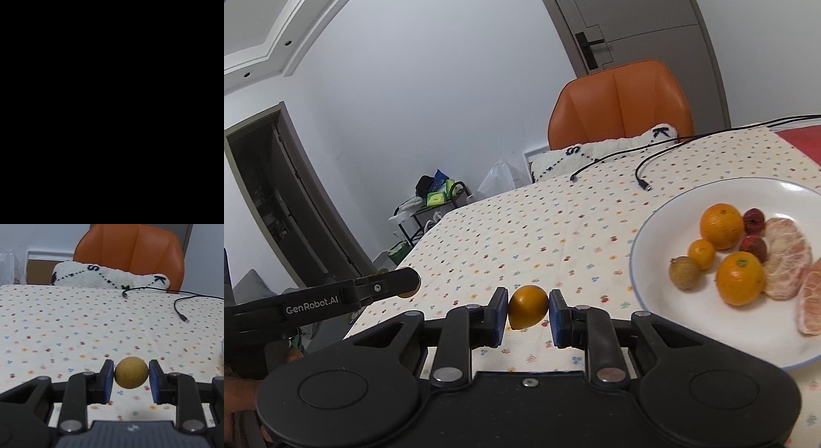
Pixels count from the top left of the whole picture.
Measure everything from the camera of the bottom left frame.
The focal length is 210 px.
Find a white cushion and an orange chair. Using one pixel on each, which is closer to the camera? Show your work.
White cushion: at (107, 276), depth ≈ 82.0 cm
Orange chair: at (132, 251), depth ≈ 92.1 cm
Compare the depths: 82.0 < 92.1
Answer: white cushion
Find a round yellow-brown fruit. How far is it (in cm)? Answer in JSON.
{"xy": [131, 372], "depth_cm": 14.7}
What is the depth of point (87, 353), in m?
0.307
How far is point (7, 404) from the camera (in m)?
0.063
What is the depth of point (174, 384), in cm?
10.9
